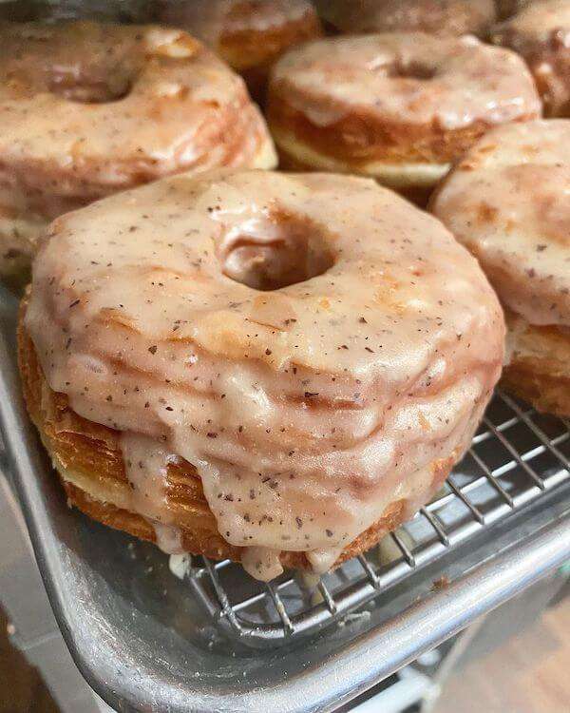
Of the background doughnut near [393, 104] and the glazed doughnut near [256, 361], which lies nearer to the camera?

The glazed doughnut

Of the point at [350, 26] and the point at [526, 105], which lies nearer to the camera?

The point at [526, 105]

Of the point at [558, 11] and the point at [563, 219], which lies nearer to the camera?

The point at [563, 219]

